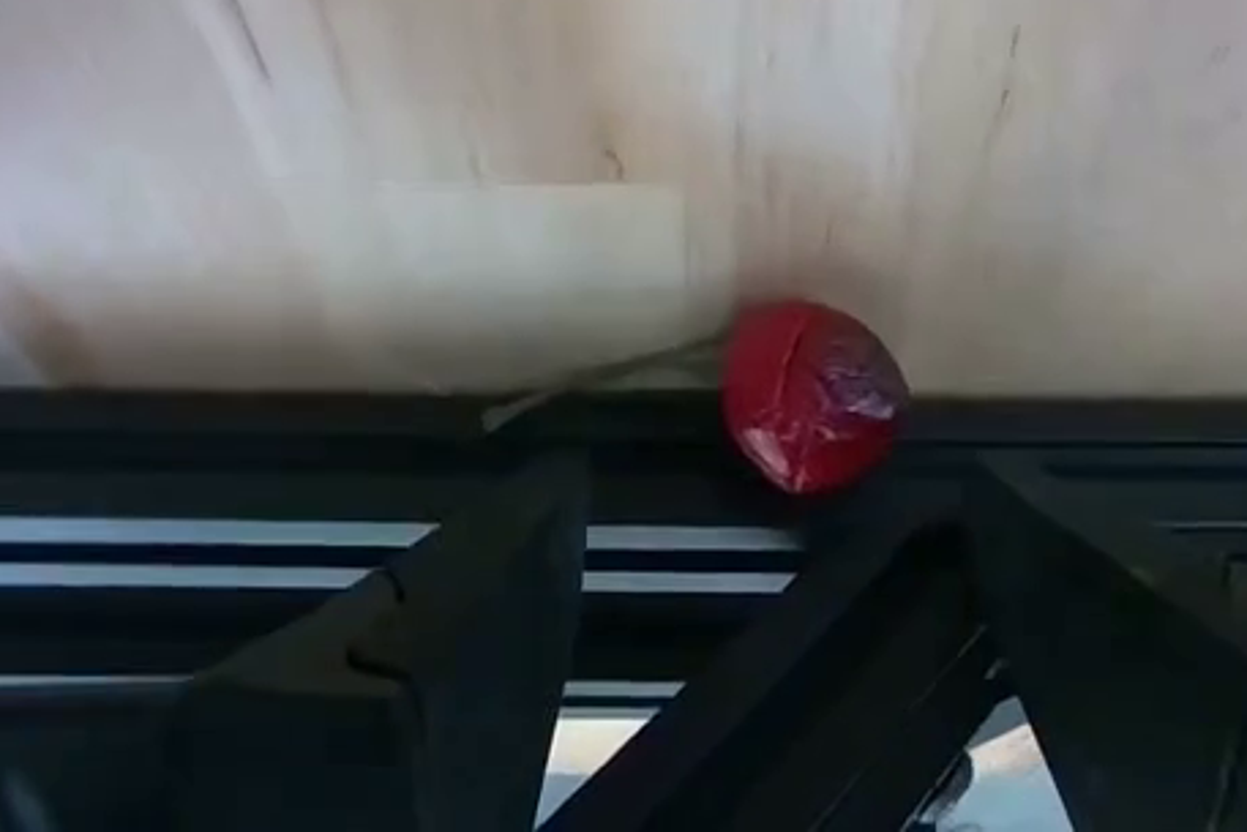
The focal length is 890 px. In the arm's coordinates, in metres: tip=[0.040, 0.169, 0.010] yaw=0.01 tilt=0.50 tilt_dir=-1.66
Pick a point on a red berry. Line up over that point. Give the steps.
Red berry: pixel (811, 394)
Where the gripper would land: (800, 488)
Offset right in the picture ≈ 0.000 m
Offset up in the picture ≈ 0.012 m
Picture right, in the arm's axes = (cos(yaw), sin(yaw)) = (cos(0.01), sin(0.01)) = (1.000, 0.010)
Picture up, in the arm's axes = (-sin(yaw), cos(yaw)) = (-0.010, 1.000)
Move = offset right * picture right + offset up * picture up = 0.000 * (1.000, 0.010) + 0.012 * (-0.010, 1.000) = (0.000, 0.012) m
New position = tip + move = (0.040, 0.169) + (0.000, 0.012) = (0.040, 0.181) m
Length of the move = sqrt(0.000^2 + 0.012^2) = 0.012 m
Already lined up (within 0.02 m)? 0.012 < 0.02, so yes
